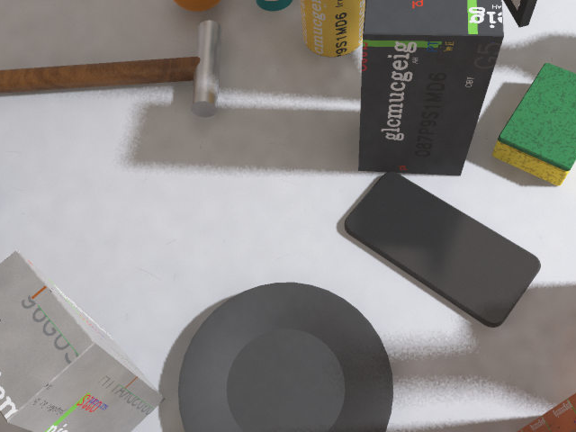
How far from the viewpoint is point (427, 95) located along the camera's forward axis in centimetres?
48.1

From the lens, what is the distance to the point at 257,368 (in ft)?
1.650

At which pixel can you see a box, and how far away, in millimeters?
(45,355), 358 millimeters

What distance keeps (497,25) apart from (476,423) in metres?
0.292

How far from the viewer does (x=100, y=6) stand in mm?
726

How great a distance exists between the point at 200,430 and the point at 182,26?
44.7 cm

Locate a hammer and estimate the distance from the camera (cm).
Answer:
[106, 75], 64.4 cm

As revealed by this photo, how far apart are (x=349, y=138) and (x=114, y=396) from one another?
0.327 m

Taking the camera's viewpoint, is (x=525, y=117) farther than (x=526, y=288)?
Yes

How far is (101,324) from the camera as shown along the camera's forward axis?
536 mm

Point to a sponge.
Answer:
(553, 123)

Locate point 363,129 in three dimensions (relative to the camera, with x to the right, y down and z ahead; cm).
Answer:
(6.4, -7.4, 52.8)

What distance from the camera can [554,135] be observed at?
552mm

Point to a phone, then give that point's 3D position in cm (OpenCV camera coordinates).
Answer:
[443,248], at (13.4, 2.8, 53.5)

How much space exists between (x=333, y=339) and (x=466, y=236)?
14.8 cm

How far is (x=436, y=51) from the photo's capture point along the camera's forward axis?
438 millimetres

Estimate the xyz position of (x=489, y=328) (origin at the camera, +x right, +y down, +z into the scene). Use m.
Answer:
(0.164, 0.092, 0.508)

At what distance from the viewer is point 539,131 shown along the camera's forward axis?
55.5 centimetres

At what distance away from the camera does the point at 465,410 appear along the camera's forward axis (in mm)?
479
